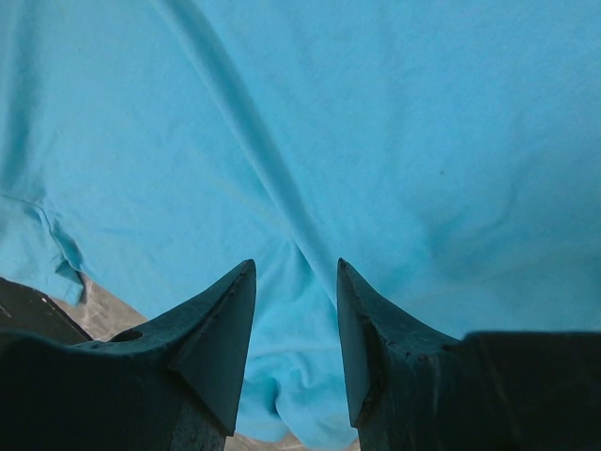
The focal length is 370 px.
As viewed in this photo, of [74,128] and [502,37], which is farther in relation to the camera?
[74,128]

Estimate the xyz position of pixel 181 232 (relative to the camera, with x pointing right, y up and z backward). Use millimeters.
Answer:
(-99, -7, -291)

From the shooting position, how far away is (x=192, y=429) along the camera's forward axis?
76 millimetres

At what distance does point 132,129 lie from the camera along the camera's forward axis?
10.75 inches

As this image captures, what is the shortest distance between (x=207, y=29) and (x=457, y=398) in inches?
9.75

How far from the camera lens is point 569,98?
17.8cm

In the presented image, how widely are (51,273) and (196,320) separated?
358 mm

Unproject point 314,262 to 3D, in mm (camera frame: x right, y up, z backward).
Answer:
(4, -27, -258)

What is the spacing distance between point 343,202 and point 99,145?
0.658 feet

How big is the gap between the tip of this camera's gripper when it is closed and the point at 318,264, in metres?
0.110

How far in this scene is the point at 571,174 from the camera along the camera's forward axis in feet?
0.620

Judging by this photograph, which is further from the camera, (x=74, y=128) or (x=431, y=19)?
(x=74, y=128)

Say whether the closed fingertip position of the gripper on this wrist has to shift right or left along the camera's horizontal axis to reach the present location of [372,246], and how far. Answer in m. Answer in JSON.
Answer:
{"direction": "right", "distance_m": 0.047}

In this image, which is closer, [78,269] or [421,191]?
[421,191]

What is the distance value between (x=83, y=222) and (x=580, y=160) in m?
0.368

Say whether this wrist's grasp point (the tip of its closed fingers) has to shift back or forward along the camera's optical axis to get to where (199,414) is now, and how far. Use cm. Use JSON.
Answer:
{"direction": "back", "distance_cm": 7.2}

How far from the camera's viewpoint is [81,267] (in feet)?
1.141

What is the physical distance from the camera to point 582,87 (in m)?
0.175

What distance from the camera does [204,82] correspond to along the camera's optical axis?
241 millimetres

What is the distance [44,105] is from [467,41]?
0.313 metres

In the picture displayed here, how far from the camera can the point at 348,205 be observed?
23.6 centimetres

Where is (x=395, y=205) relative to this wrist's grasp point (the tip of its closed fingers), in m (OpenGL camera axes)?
(0.059, 0.030, -0.077)

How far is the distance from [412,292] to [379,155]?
0.303 feet

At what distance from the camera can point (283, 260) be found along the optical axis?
0.881 ft

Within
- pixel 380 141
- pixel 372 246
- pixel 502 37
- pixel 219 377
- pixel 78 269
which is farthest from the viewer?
pixel 78 269

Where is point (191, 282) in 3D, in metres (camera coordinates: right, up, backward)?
(-0.097, -0.049, -0.306)

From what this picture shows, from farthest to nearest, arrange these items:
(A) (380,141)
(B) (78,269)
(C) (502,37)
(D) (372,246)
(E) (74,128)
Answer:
(B) (78,269)
(E) (74,128)
(D) (372,246)
(A) (380,141)
(C) (502,37)
